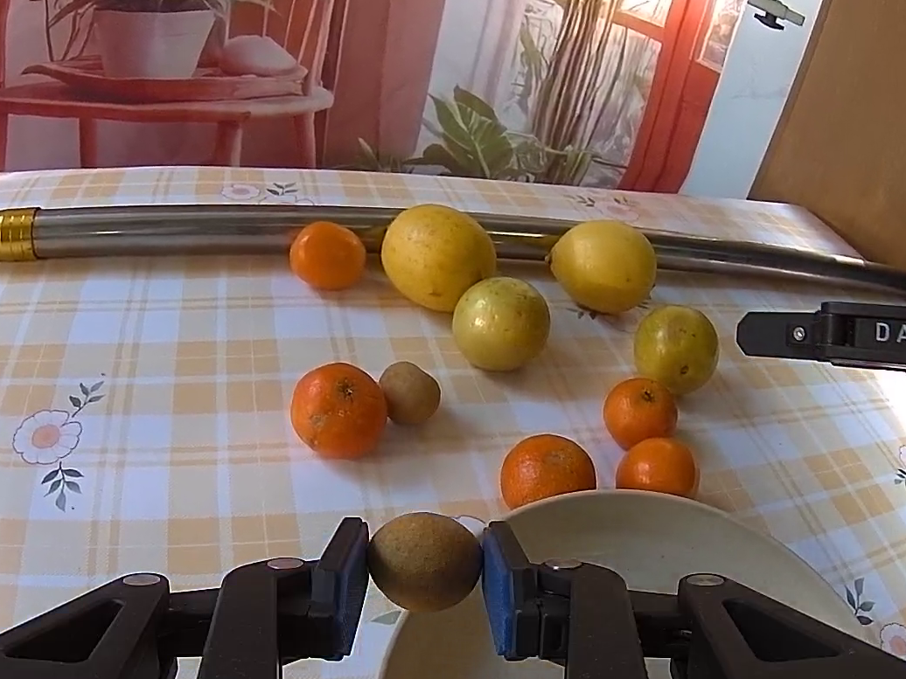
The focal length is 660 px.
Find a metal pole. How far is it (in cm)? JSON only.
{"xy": [171, 222], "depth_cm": 33.9}
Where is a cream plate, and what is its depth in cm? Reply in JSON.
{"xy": [676, 542], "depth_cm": 23.8}
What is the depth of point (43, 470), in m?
0.229
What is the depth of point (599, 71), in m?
0.725
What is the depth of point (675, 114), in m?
0.771
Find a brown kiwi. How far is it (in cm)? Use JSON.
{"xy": [424, 561], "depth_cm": 13.1}
